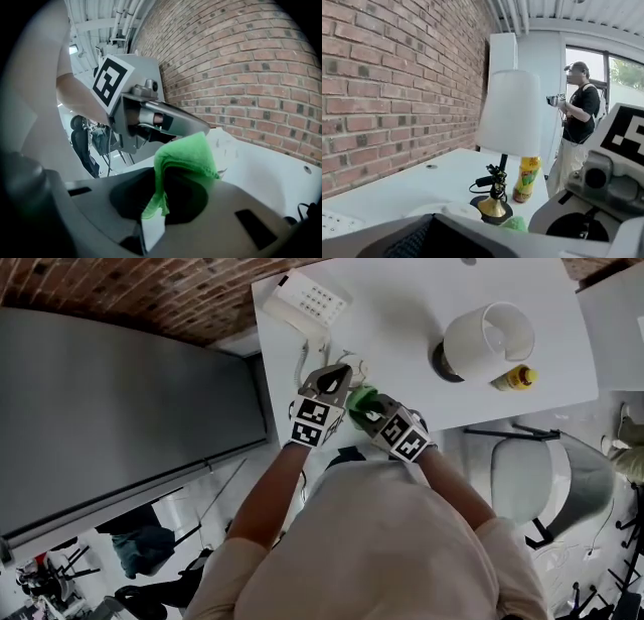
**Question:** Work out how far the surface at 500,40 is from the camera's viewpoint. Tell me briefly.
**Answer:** 1522 mm.

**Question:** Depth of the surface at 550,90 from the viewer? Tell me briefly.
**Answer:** Approximately 2755 mm.

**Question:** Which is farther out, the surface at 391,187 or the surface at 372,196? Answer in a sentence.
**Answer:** That's the surface at 391,187.

